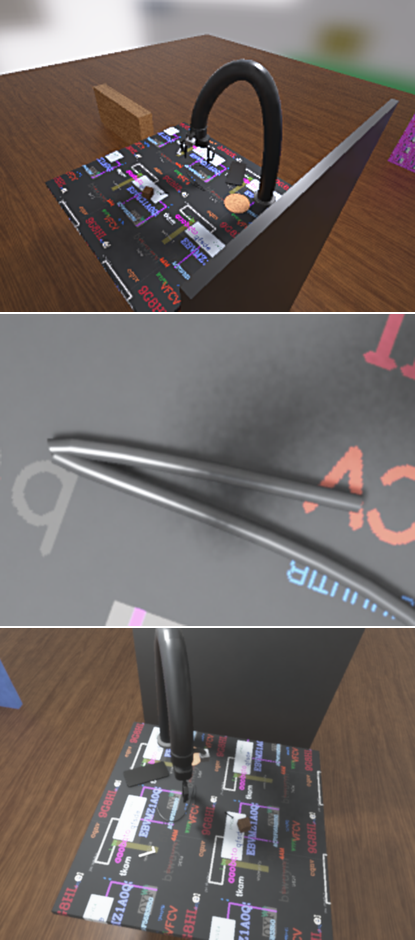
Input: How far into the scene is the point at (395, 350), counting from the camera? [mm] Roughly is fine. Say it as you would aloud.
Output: Two hundred thirteen millimetres.
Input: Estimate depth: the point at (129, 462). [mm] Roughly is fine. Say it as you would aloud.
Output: Two hundred eighteen millimetres.
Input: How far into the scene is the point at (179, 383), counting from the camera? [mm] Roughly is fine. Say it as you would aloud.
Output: Two hundred twenty millimetres.
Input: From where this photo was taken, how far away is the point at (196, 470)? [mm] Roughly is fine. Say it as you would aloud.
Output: Two hundred fifteen millimetres.
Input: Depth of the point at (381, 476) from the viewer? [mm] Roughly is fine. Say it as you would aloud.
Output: Two hundred seventeen millimetres.
